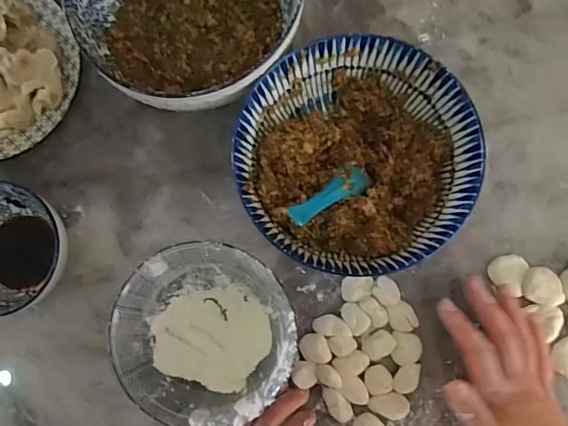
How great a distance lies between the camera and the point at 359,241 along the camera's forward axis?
414 mm

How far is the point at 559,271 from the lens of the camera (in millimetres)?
463

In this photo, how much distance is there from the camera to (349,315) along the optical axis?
0.449 meters

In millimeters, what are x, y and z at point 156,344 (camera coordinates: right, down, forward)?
(-123, 127, 432)

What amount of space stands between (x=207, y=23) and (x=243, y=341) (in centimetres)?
31.6

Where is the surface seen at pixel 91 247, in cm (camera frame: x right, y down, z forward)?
(-20.6, 3.7, 48.0)

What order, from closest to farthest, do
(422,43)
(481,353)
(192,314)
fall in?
(481,353) → (192,314) → (422,43)

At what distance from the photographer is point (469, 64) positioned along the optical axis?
496 mm

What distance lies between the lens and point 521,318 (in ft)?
1.412

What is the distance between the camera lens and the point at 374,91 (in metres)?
0.449

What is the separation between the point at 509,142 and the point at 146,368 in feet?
1.365

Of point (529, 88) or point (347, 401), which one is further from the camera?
point (529, 88)

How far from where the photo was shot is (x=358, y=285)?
451 mm

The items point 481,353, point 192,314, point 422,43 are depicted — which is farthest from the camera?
point 422,43

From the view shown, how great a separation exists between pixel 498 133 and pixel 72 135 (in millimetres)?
451

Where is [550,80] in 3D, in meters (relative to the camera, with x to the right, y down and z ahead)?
(0.269, -0.133, 0.495)

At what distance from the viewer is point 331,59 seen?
17.04 inches

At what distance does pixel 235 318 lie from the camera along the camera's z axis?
451 millimetres

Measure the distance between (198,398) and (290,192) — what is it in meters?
0.205

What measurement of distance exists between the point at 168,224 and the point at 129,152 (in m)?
0.090

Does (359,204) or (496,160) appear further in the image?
(496,160)

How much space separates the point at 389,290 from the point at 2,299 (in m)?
0.382

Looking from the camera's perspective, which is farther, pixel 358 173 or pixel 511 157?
pixel 511 157
